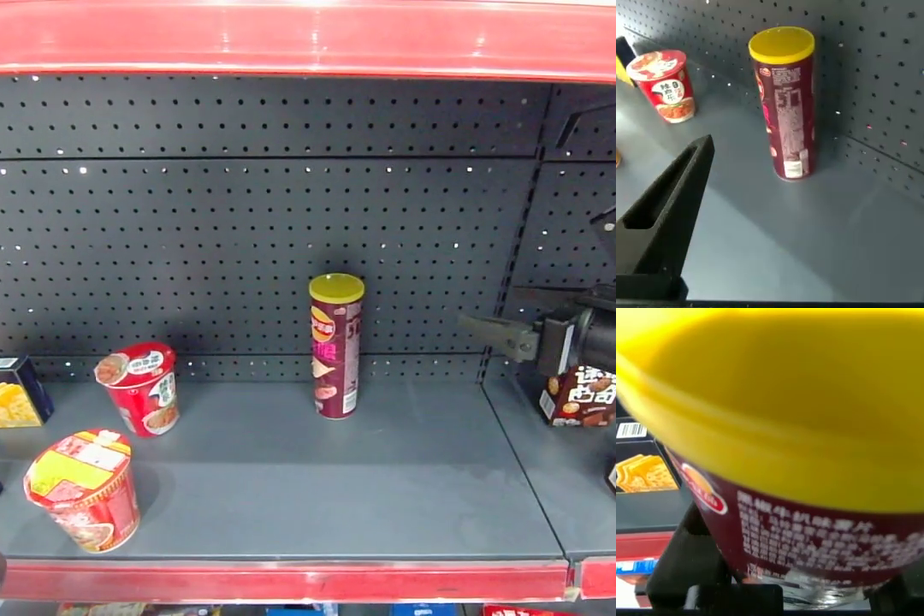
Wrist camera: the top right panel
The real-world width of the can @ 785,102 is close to 6.5cm.
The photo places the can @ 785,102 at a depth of 33.2cm.
